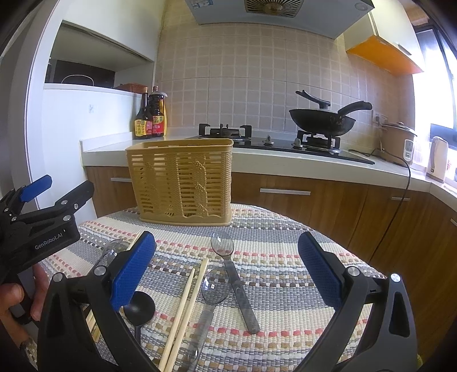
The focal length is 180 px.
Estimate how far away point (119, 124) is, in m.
0.675
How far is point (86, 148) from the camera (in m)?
0.478
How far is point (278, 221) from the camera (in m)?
0.318
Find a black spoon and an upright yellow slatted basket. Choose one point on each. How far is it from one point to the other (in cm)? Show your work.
Black spoon: pixel (139, 308), depth ≈ 13.7 cm
Upright yellow slatted basket: pixel (183, 183), depth ≈ 28.0 cm
Offset across the image ≈ 13.7 cm
Depth offset = 28.0 - 13.7 = 14.3 cm
Total distance = sqrt(offset across the image^2 + depth offset^2) = sqrt(13.7^2 + 14.3^2) = 19.8 cm
